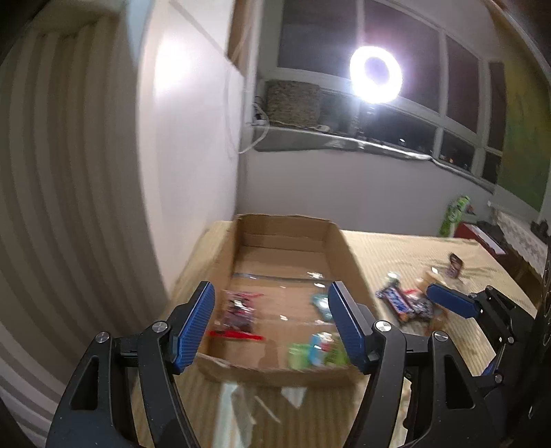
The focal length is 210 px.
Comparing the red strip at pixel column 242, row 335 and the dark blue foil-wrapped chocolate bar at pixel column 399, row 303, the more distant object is the dark blue foil-wrapped chocolate bar.
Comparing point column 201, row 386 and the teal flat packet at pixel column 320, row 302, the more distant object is the teal flat packet at pixel column 320, row 302.
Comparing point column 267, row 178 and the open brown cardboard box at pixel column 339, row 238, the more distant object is point column 267, row 178.
